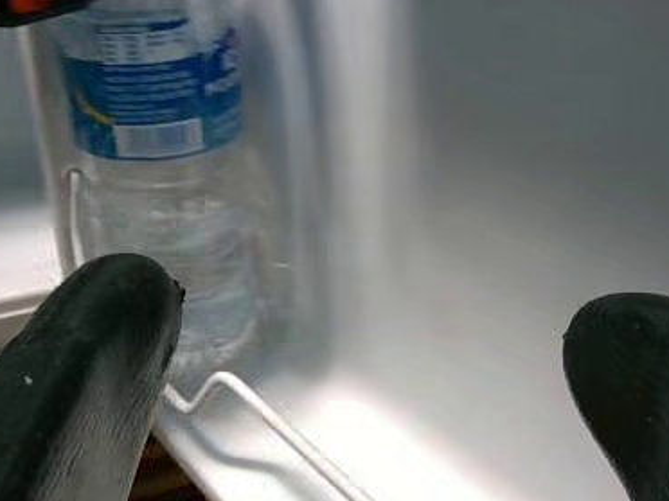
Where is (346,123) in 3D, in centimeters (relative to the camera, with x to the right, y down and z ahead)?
(0.4, -4.5, 25.9)

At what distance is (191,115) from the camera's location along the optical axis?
0.245 meters

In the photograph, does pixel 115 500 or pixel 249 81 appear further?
pixel 249 81

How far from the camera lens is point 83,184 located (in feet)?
0.893

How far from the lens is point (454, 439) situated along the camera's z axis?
0.254m

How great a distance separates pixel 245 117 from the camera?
10.36 inches

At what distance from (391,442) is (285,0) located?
0.162m

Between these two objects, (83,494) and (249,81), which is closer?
(83,494)

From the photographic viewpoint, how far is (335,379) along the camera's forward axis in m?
0.293

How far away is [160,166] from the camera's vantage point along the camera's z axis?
0.828 ft

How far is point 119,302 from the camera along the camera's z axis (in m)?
0.083

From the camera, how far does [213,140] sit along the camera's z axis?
0.255 meters

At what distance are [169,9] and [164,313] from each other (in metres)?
0.165

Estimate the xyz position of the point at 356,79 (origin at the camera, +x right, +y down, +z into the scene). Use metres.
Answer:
(0.008, -0.058, 0.248)

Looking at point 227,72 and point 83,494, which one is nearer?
point 83,494

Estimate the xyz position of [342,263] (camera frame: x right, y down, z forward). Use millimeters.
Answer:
(3, 5, 287)

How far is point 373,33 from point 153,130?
0.260 feet

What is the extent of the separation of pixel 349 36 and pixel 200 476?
16.4 centimetres

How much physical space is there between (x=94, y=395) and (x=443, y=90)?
0.574 ft

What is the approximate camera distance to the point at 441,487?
0.243 m
